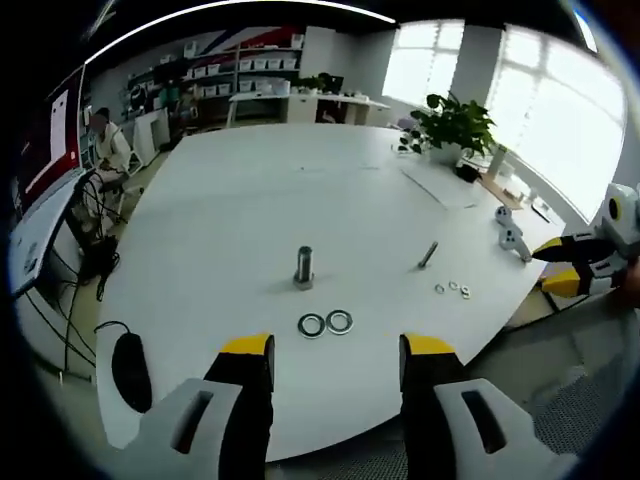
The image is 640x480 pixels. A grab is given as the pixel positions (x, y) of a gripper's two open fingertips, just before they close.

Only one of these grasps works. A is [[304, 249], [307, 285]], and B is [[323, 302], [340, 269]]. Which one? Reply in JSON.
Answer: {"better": "A", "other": "misses"}

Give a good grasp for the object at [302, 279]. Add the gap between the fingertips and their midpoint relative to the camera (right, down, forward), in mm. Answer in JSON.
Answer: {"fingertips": [[293, 264], [316, 272]], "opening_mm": 33, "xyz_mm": [-38, 33, 278]}

